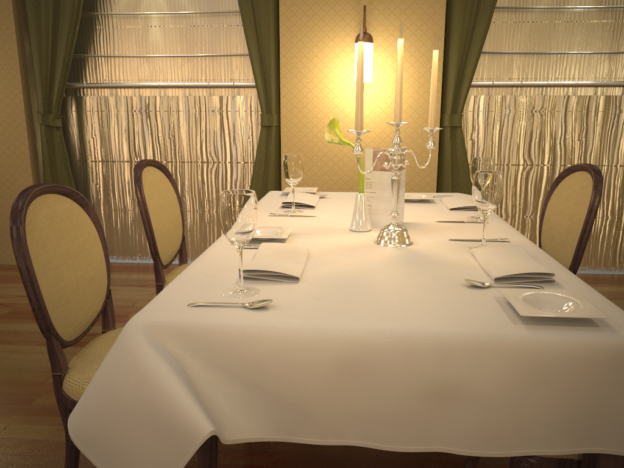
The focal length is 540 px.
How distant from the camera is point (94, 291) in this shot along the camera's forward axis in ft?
5.41

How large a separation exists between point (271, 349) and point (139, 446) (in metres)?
0.30

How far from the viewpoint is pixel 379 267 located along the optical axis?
1.41m

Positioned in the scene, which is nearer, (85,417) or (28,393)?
(85,417)

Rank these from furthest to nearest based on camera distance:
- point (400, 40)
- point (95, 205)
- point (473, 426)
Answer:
point (95, 205), point (400, 40), point (473, 426)

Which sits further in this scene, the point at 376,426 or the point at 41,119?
the point at 41,119

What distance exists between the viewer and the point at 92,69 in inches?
157

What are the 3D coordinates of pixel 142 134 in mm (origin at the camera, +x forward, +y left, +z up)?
(4013, 1256, 740)

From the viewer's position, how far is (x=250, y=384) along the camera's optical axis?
105cm

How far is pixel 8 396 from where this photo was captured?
2.23 m

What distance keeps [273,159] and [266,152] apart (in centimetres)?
7

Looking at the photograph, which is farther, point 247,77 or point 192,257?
point 192,257

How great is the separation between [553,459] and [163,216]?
1.67 m

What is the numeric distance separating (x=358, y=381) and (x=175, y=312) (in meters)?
0.39

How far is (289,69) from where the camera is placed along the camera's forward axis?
364 cm

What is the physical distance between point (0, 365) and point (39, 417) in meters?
0.58

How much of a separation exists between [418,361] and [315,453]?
1023 millimetres

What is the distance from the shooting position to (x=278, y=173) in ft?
12.6

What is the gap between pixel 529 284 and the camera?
1.27 m

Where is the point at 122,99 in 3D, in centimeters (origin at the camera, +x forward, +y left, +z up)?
(398, 139, 99)

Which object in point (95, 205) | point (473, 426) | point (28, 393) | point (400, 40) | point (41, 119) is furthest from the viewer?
point (95, 205)

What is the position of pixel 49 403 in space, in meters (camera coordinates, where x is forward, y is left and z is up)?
(2.18, 1.06, -0.68)

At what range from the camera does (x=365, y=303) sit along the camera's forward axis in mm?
1148
